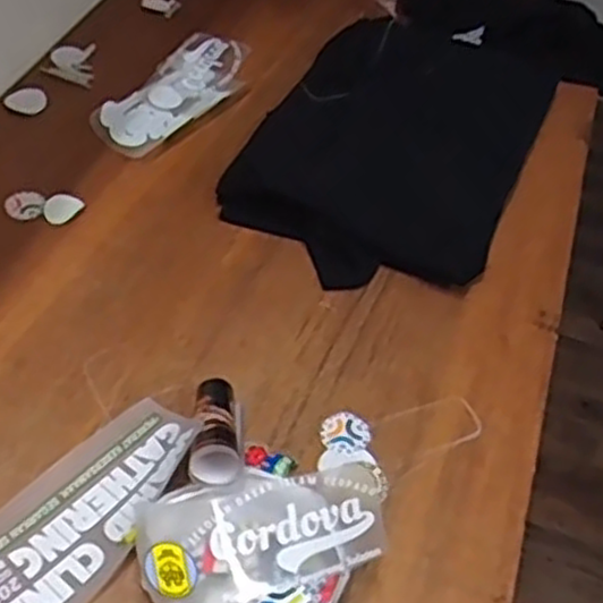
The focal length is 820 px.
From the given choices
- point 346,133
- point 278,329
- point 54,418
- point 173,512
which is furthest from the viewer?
point 346,133

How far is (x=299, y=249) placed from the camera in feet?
3.658

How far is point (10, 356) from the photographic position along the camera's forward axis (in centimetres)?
96.1

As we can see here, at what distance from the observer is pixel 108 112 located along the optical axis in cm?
126.7

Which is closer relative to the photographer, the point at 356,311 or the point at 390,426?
the point at 390,426

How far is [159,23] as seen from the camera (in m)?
1.477

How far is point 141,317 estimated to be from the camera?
3.382 feet

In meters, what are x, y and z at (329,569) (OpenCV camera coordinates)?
(0.026, 0.254, 0.772)

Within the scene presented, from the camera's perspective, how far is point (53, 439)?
0.883 metres

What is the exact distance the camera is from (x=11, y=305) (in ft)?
3.322

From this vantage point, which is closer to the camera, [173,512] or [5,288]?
[173,512]

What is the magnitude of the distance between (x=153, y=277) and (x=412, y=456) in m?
0.411

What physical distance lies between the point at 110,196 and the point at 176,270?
16.7cm

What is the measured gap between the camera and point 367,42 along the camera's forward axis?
1421 millimetres

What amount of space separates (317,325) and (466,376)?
19.3 cm

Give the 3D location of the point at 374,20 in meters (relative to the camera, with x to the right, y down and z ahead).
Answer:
(0.130, -0.499, 1.484)

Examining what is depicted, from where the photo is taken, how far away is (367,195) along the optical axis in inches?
44.49

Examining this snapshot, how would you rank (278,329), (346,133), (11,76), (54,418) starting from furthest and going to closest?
(11,76), (346,133), (278,329), (54,418)

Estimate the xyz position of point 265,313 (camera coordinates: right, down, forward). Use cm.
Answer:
(-4.5, 1.5, 104.2)

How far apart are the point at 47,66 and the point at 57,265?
1.549 ft

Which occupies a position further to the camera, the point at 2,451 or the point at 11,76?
the point at 11,76

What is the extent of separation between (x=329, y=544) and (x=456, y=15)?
1.021m

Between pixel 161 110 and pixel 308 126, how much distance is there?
10.01 inches
